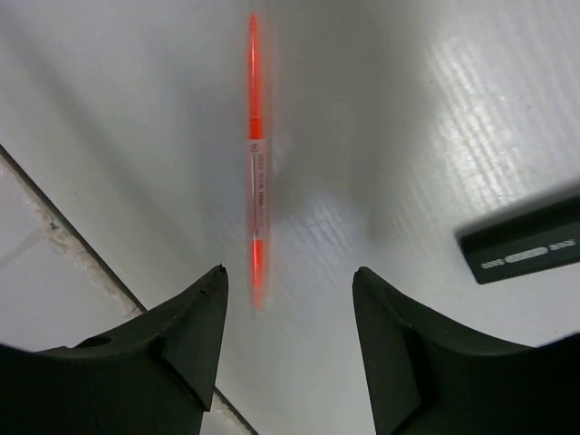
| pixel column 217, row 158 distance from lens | 16.2 centimeters |
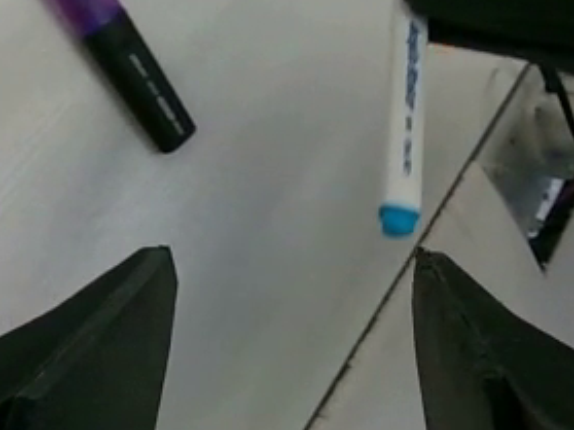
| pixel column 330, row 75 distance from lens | 49.5 centimeters |
